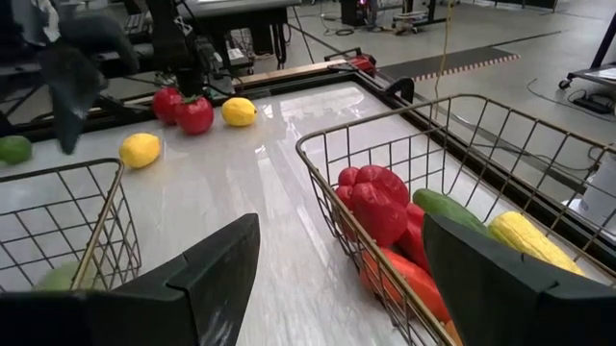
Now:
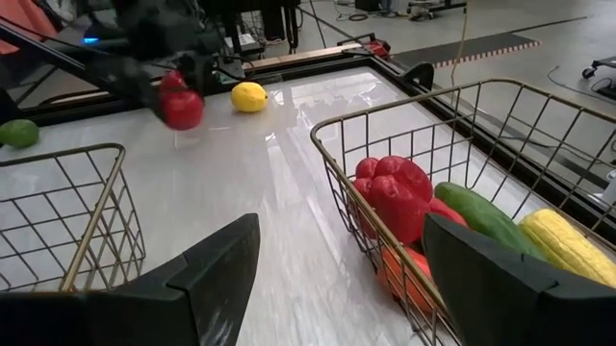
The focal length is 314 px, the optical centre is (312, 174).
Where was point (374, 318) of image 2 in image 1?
[358, 316]
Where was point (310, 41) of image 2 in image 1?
[298, 55]
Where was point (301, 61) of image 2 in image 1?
[289, 77]
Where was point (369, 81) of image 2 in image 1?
[355, 94]
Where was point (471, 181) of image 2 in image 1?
[447, 187]
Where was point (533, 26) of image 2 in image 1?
[512, 40]
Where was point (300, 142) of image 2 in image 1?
[290, 154]
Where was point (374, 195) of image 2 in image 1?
[355, 201]
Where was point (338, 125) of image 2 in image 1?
[321, 138]
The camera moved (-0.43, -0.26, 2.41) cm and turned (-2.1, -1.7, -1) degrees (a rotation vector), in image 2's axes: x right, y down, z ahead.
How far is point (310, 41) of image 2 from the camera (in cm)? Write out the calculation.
In image 1: (298, 55)
Lens distortion: small
With the camera's turn undone = (298, 55) rotated by (2.1, 1.7, 1) degrees = (309, 42)
Parallax in x = 309 - 310 = -1 px, too small to triangulate
Depth by eye ≈ 331.7 cm
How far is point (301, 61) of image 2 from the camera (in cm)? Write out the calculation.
In image 1: (289, 77)
Lens distortion: small
With the camera's turn undone = (289, 77) rotated by (2.1, 1.7, 1) degrees = (300, 64)
Parallax in y = 64 - 61 = 3 px, too small to triangulate
Depth by eye ≈ 73.3 cm
